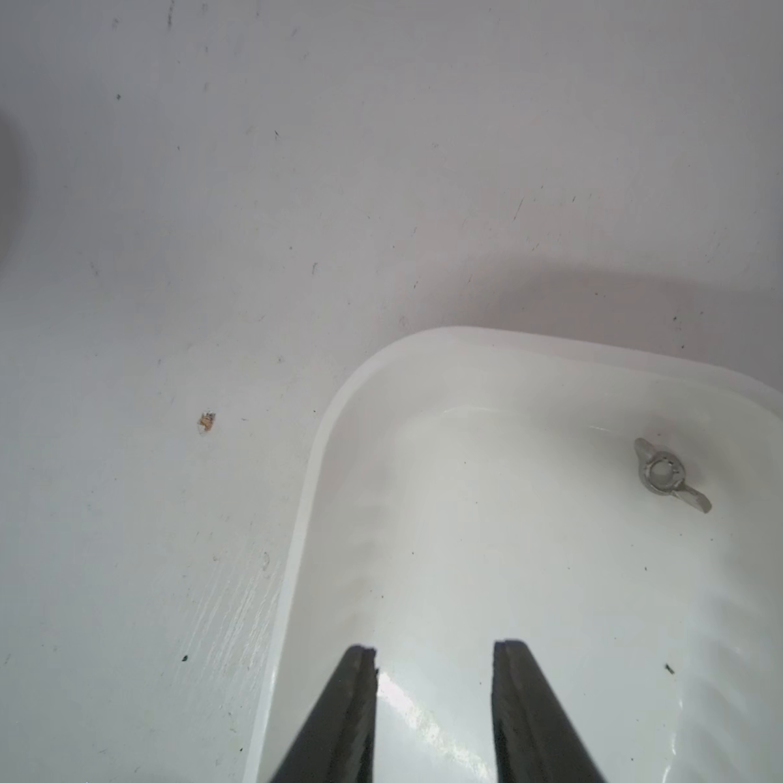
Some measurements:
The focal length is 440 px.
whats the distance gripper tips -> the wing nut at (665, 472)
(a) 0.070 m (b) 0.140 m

(b)

